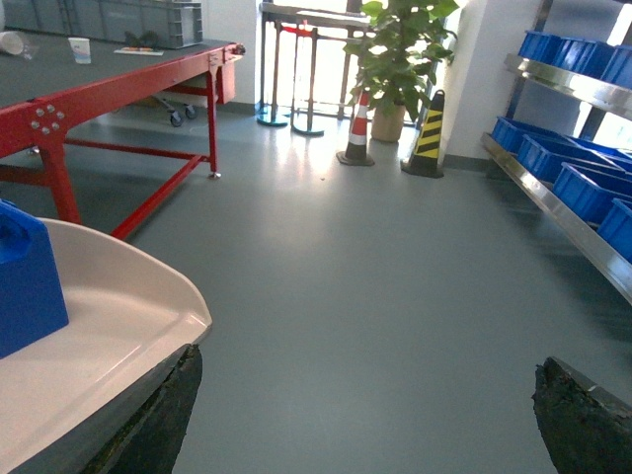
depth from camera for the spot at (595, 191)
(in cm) The spot at (595, 191) sits about 184 cm away.
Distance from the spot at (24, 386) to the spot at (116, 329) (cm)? 6 cm
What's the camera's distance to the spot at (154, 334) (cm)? 28 cm.
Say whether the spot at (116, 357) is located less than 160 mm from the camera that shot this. no
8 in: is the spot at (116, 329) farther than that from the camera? yes
